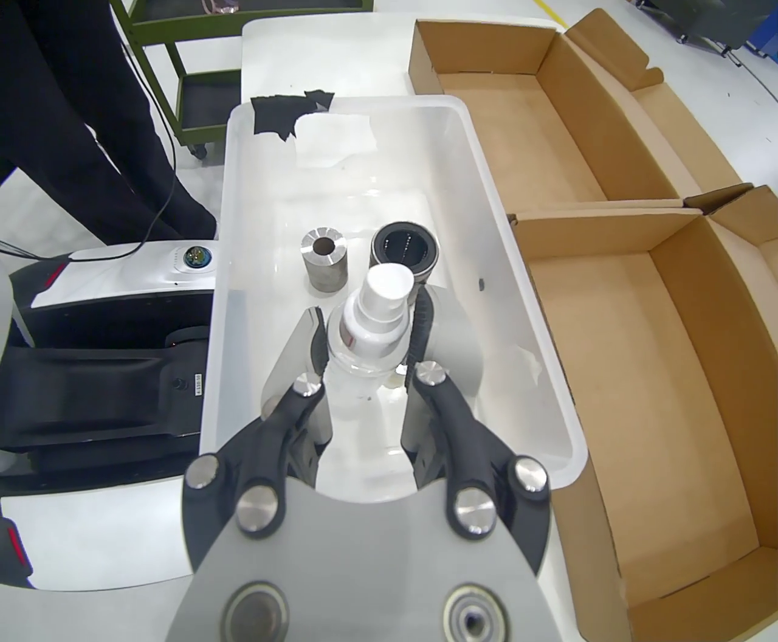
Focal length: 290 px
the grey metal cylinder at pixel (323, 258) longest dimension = 6 centimetres
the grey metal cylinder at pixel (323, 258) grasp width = 3 centimetres
